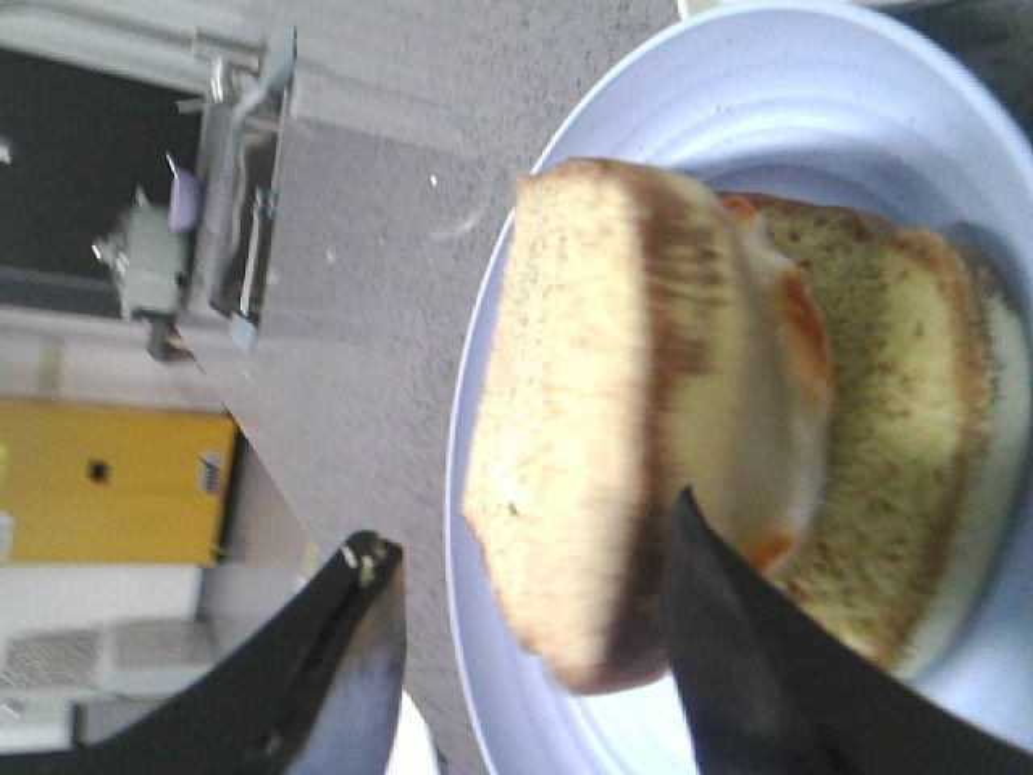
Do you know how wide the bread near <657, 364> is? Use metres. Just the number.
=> 0.071
